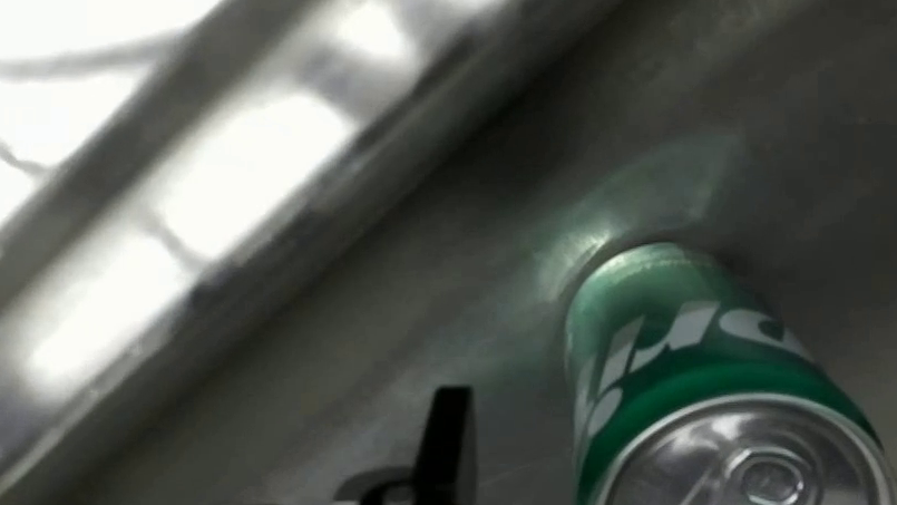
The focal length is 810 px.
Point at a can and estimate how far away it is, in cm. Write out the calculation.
Position in the image: (738, 495)
Edge pixels: (575, 426), (859, 409)
Span in the image = sqrt((859 - 575)**2 + (426 - 409)**2) = 285 px
Real span ~ 5.1 cm
Distance = focal length * real span / span in the image = 810 * 5.1 / 285 = 14.5 cm
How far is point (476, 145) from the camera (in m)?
0.216
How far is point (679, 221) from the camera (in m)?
0.225
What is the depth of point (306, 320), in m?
0.230
